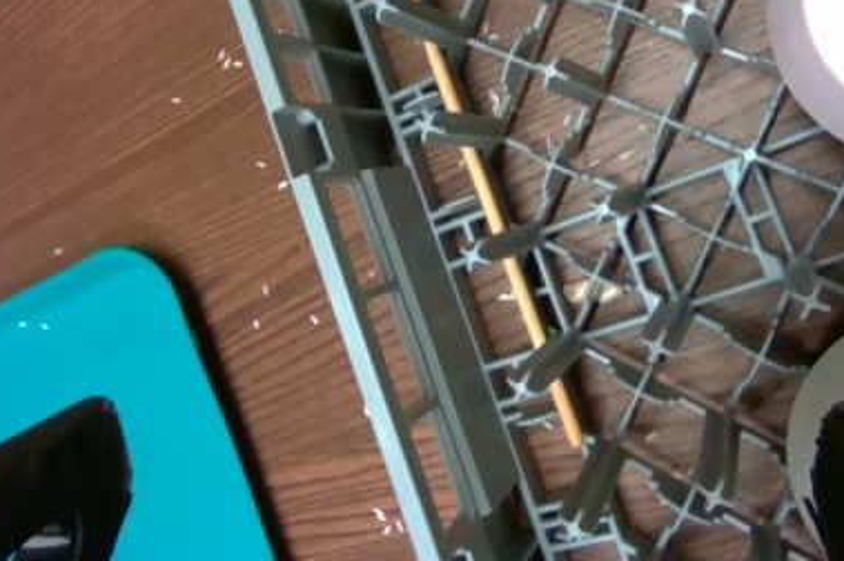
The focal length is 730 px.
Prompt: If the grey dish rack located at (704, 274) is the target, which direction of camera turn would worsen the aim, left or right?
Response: left

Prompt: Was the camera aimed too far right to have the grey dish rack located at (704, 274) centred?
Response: no

